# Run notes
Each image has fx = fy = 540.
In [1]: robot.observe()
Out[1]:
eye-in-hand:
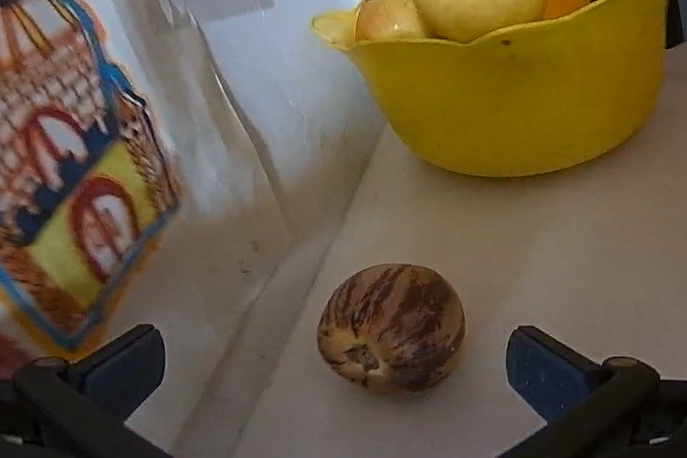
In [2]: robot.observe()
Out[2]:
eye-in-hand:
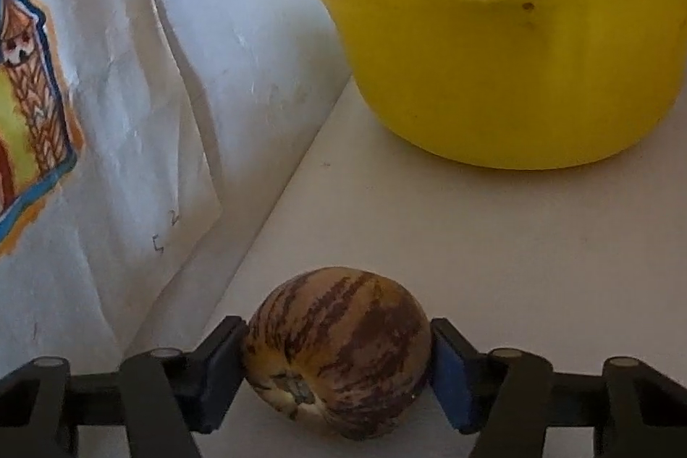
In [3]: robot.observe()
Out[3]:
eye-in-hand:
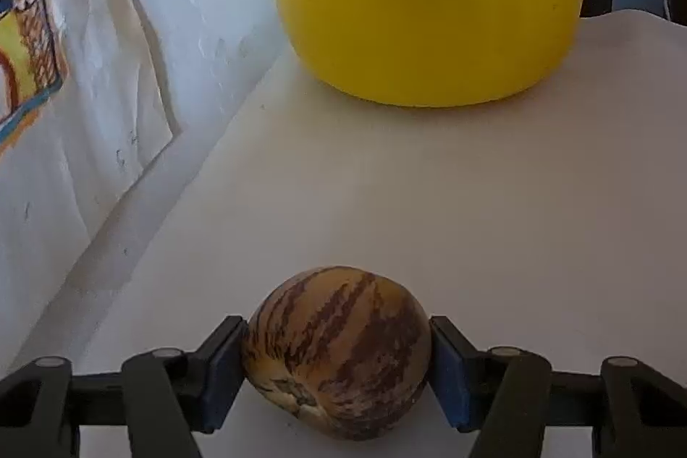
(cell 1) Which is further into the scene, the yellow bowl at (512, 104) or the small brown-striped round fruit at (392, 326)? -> yellow bowl
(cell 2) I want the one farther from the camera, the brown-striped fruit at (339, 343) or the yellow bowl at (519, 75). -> yellow bowl
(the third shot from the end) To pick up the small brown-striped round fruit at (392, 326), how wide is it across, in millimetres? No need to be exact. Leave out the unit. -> 50
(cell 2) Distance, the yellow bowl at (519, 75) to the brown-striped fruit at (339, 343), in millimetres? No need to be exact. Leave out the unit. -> 113
